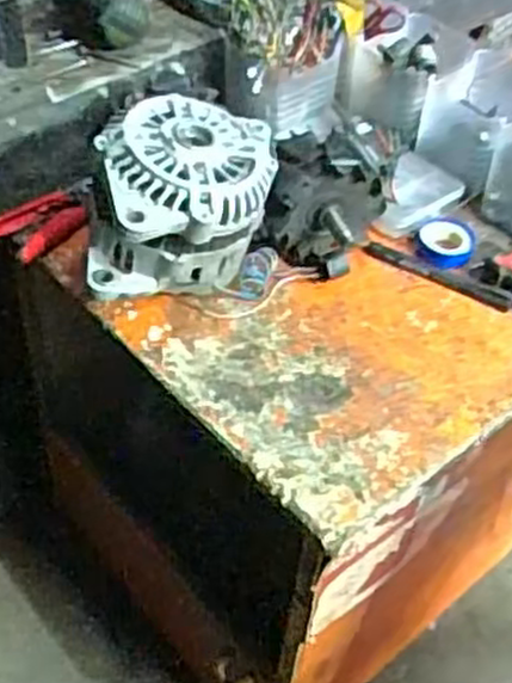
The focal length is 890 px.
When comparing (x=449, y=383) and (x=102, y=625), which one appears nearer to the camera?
(x=449, y=383)

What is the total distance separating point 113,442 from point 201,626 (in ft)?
0.830

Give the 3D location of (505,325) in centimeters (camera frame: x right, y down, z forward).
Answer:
(21.1, -1.4, 76.6)

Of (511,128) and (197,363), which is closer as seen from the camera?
(197,363)

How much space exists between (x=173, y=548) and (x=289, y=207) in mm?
499

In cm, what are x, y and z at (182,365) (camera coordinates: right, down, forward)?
(-6.0, 2.0, 71.5)

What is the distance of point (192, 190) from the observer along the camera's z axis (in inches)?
26.40

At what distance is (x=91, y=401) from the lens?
997 millimetres

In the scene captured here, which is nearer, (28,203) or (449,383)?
(449,383)

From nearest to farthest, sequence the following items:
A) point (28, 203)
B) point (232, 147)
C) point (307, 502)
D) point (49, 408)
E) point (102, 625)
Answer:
point (307, 502)
point (232, 147)
point (28, 203)
point (49, 408)
point (102, 625)

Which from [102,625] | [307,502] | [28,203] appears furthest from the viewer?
[102,625]

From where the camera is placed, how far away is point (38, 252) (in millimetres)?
790

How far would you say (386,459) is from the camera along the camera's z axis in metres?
0.664

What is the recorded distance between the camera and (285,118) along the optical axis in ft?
2.952

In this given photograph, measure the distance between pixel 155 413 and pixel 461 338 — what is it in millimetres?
387

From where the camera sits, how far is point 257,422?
0.679 m

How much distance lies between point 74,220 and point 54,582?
0.506 m

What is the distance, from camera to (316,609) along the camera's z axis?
0.708 m

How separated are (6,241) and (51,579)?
0.468 metres

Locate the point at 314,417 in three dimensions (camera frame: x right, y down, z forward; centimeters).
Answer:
(4.5, 5.8, 68.8)

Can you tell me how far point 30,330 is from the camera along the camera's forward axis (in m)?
0.924

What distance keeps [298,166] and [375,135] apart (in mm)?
198

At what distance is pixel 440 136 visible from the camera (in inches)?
34.08
